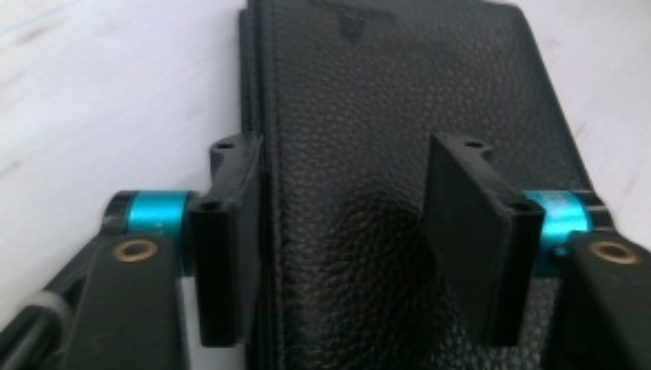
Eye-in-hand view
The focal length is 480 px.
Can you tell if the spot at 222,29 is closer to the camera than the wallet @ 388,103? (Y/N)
N.
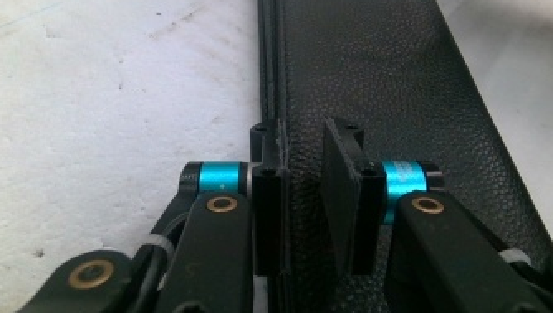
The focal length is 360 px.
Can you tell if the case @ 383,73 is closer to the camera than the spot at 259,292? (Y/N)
N.
